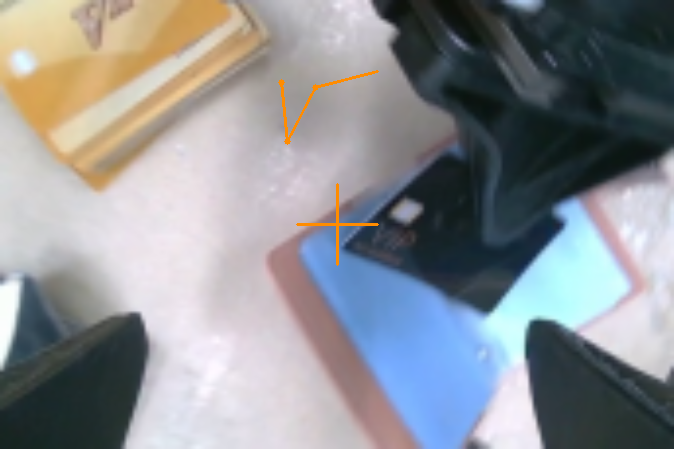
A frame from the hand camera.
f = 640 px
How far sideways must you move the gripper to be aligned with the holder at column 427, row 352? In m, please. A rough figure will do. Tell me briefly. From here, 0.03 metres right.
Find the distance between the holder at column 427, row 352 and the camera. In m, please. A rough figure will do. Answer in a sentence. It's about 0.25 metres away.
